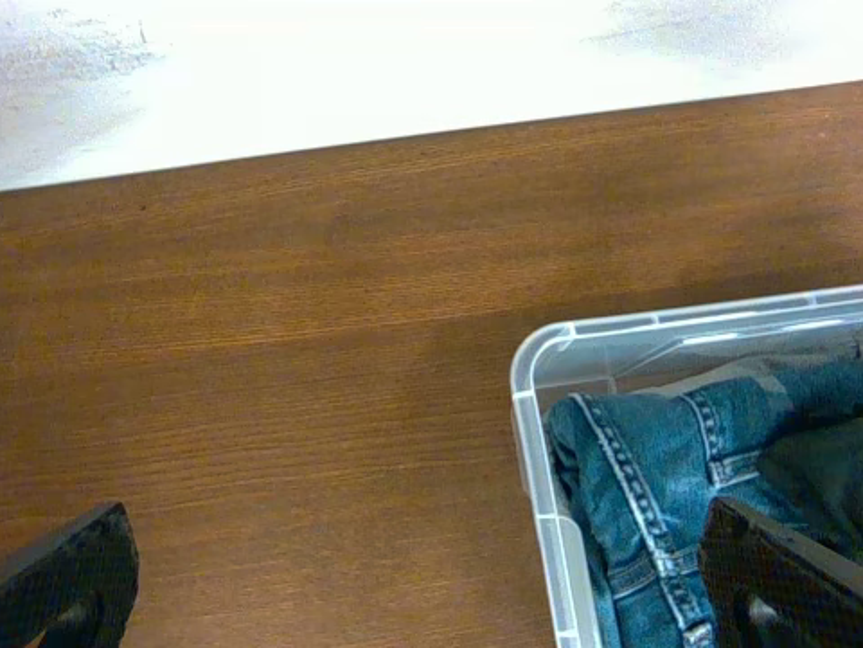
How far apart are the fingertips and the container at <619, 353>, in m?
0.263
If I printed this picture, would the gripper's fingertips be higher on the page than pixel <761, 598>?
yes
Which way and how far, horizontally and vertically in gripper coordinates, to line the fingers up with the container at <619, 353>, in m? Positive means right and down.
(0.113, 0.088)
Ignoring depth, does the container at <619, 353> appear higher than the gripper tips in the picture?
yes
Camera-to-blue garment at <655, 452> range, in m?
0.304
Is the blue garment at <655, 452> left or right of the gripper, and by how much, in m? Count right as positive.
0.123
